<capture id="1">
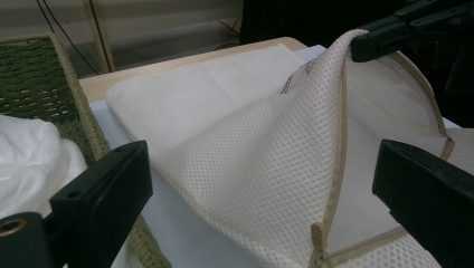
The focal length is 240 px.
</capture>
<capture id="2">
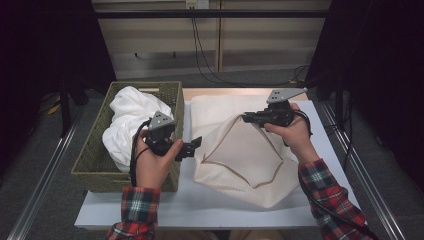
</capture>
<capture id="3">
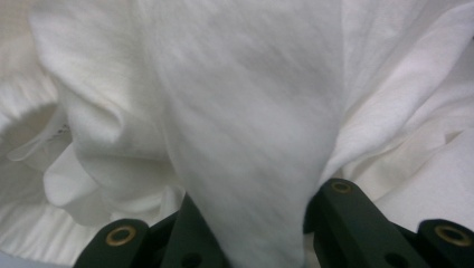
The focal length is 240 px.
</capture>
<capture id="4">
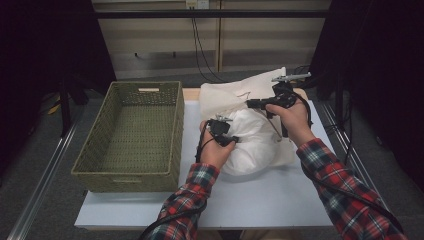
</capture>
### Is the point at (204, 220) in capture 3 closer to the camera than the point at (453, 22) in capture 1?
yes

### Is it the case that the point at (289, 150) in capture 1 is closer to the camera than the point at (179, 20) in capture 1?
yes

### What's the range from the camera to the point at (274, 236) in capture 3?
roughly 0.069 m

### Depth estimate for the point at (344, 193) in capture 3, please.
roughly 0.071 m

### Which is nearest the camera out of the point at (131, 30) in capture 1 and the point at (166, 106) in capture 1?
the point at (166, 106) in capture 1

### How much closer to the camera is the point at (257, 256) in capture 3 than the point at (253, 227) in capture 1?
0.107 m

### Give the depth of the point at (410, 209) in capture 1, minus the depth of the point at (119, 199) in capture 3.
-0.026 m

